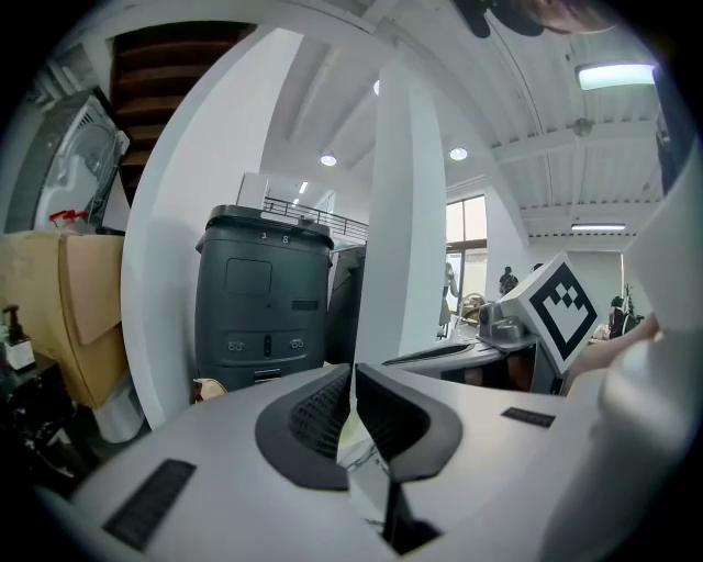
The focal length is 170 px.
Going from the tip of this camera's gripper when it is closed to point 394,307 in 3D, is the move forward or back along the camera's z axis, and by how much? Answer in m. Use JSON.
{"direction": "forward", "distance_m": 0.396}

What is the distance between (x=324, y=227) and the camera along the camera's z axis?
0.617 meters

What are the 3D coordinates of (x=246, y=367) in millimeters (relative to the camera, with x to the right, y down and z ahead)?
(-385, 313, 510)

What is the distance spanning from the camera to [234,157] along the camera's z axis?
91.5cm

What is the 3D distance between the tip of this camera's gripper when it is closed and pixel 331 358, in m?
1.057

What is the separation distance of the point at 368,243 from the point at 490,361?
2.004 feet

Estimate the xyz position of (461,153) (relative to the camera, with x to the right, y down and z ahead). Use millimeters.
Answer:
(3245, -3812, 3603)

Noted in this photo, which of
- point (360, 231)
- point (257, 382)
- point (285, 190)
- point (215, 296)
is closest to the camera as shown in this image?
point (215, 296)

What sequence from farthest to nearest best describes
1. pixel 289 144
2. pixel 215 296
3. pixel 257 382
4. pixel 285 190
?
pixel 285 190
pixel 289 144
pixel 257 382
pixel 215 296

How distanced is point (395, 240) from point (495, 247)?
536.5 cm

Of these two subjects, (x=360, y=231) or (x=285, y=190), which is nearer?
(x=285, y=190)

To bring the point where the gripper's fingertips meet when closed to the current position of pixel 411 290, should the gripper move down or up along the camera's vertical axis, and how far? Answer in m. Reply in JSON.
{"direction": "up", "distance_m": 0.029}

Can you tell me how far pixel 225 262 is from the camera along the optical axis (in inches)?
18.79

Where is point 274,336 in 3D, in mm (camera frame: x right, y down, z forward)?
(-288, 202, 568)

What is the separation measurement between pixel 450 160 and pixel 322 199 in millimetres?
4463

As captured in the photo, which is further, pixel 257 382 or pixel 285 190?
pixel 285 190

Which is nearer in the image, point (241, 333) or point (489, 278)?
point (241, 333)

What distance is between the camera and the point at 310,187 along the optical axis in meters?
5.134

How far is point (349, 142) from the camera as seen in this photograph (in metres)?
4.015

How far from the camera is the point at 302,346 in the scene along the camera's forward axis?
0.635 meters

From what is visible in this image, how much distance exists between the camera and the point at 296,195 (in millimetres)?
5185

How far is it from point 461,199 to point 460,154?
1.587 meters

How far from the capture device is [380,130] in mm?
629

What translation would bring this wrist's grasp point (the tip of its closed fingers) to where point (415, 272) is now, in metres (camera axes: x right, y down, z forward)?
(0.184, -0.082, 0.368)

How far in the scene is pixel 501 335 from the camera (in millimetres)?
104

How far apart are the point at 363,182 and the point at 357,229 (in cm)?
178.9

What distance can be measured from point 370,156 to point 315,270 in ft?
18.528
